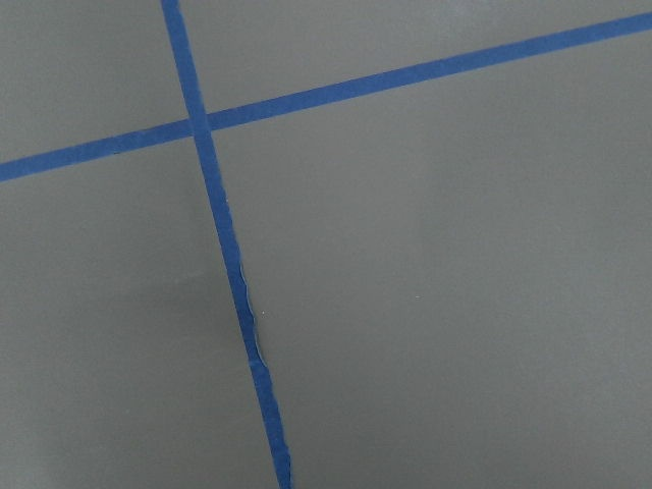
Find the distance between pixel (608,450) and the camera. (Unit: centimetres) Roughly is fine. 30
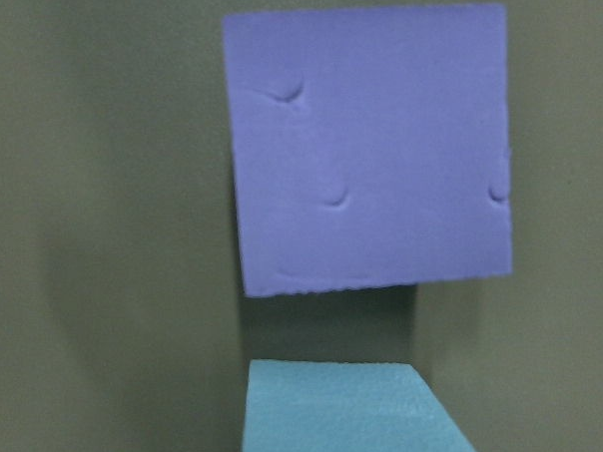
Find the distance between pixel (328,123) and the camera. (Unit: centimetres) Roughly is fine. 12
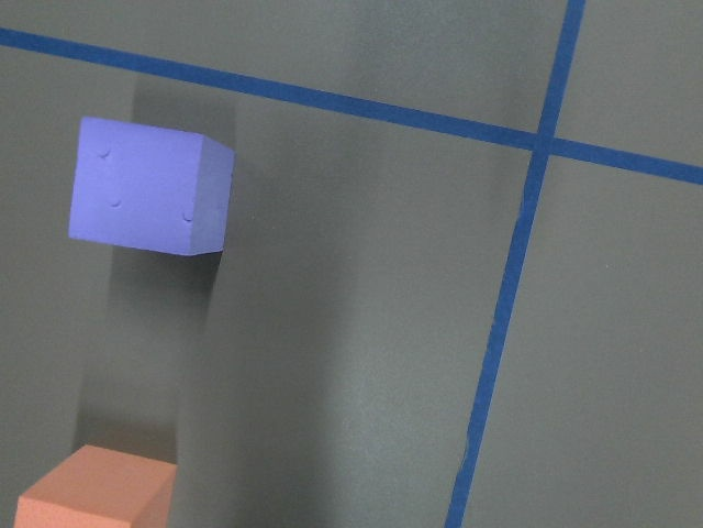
Find the distance between pixel (466,277) and the camera. (Unit: centimetres) Roughly is fine. 31
